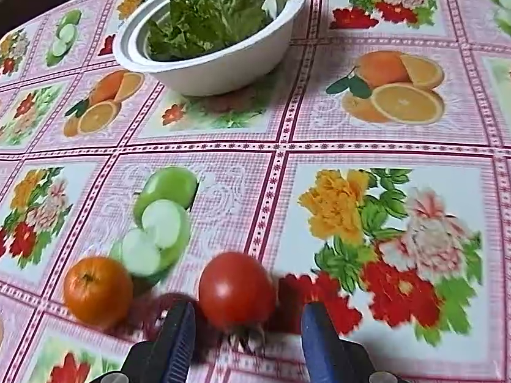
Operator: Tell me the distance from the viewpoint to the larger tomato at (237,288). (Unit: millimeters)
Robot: 142 millimeters.
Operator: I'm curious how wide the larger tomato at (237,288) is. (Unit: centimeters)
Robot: 3.1 centimeters.
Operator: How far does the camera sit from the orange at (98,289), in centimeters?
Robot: 16.1 centimeters.
